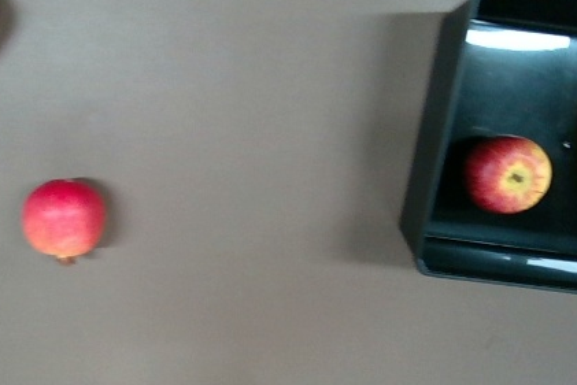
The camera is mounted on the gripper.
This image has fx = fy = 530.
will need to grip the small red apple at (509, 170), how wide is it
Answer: 7.4 centimetres
